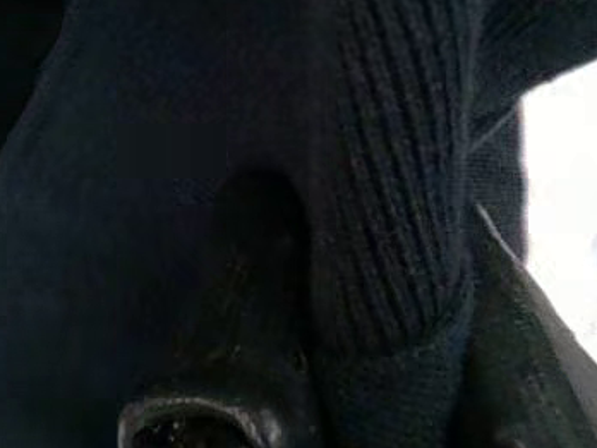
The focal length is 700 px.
| the surface at (81, 248) depth estimate | 11.9 cm |
| dist the surface at (505, 428) to the surface at (60, 381) | 9.0 cm |
| depth at the surface at (472, 326) | 6.4 cm |
| depth reading for the surface at (117, 103) | 10.7 cm |
| range to the surface at (505, 428) | 6.0 cm |
| the surface at (60, 381) depth value | 12.6 cm |
| distance from camera to the surface at (172, 81) | 10.0 cm |
| range to the surface at (249, 206) | 7.9 cm |
